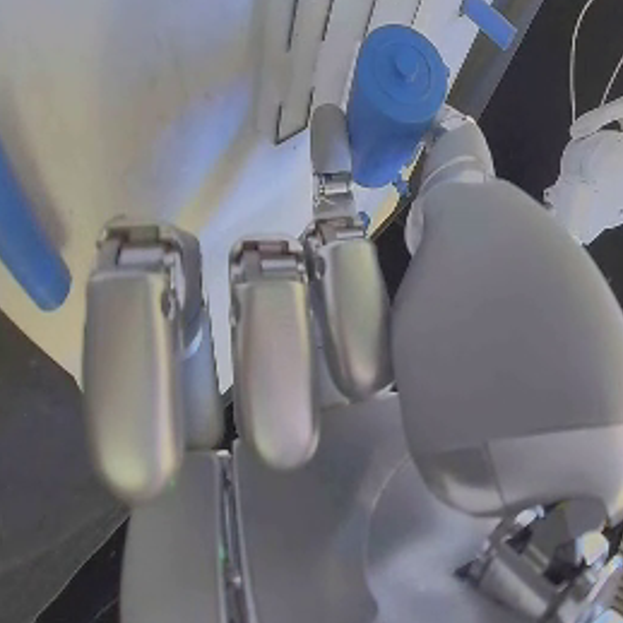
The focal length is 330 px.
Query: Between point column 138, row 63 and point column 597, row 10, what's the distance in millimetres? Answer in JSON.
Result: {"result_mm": 742}
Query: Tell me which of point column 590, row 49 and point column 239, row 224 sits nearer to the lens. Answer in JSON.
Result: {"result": "point column 239, row 224"}
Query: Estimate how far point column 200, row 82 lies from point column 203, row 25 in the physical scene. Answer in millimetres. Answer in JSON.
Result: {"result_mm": 16}
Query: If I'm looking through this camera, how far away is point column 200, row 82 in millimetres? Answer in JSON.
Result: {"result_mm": 93}
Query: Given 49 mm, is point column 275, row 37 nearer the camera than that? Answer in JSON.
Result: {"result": false}
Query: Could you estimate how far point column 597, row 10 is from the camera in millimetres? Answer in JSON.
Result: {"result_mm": 327}
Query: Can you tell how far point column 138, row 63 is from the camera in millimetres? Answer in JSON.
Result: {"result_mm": 74}
